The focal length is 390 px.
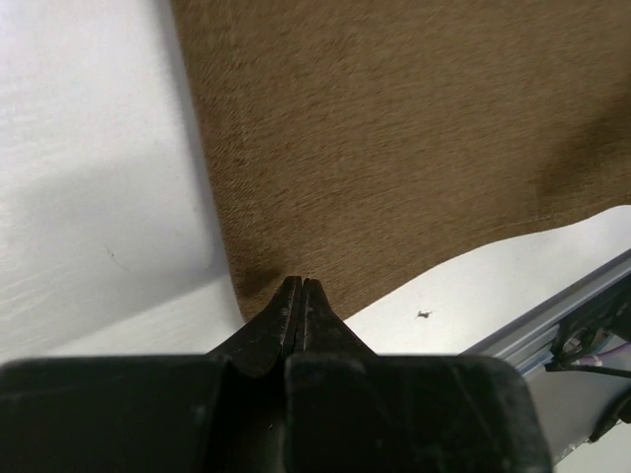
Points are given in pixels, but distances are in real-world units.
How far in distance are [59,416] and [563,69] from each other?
0.781 ft

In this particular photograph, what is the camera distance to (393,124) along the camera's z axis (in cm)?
15.7

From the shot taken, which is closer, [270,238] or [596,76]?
[270,238]

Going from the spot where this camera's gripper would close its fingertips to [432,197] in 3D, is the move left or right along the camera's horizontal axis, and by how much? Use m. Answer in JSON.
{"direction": "right", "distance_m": 0.062}

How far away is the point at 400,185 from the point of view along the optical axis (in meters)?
0.17

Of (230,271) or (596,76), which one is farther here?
(596,76)

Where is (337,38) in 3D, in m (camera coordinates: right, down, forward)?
(0.006, -0.068, 0.128)

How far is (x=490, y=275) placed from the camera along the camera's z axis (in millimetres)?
260

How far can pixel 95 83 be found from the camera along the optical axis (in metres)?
0.10

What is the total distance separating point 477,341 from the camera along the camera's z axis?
304 mm

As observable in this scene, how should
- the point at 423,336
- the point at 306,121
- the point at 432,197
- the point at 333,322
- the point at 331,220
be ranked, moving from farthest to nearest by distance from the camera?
1. the point at 423,336
2. the point at 432,197
3. the point at 331,220
4. the point at 306,121
5. the point at 333,322

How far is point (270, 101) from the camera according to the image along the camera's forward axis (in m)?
0.13

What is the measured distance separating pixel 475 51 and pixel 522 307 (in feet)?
0.74

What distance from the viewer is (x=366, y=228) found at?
17.5 cm

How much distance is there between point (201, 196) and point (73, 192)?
0.123 feet

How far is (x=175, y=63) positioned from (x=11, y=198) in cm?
5.8

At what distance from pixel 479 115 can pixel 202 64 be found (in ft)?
0.42

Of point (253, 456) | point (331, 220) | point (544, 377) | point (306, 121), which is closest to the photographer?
point (253, 456)

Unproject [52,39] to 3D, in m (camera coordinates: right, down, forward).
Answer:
(-0.065, -0.049, 0.093)

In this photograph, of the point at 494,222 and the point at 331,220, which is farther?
the point at 494,222

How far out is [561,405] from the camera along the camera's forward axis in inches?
20.97

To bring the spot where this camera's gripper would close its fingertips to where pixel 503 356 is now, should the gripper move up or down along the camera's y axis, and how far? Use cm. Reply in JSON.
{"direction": "down", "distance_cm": 8.4}

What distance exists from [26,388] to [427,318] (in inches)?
9.35

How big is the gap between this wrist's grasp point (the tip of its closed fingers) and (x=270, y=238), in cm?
2.2

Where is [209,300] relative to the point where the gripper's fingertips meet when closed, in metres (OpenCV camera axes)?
(-0.038, 0.007, 0.005)

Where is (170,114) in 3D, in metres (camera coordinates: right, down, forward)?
(-0.044, -0.038, 0.114)

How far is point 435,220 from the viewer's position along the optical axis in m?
0.20
